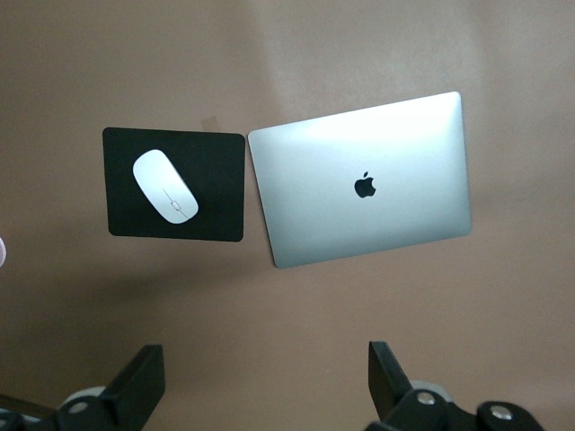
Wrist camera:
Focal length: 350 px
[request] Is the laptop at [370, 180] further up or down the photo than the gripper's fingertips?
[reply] up
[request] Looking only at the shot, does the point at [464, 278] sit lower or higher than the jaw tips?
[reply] higher
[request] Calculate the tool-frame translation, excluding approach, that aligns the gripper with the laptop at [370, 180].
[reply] 126 millimeters right, 89 millimeters up
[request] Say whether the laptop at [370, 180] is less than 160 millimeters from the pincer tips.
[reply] no
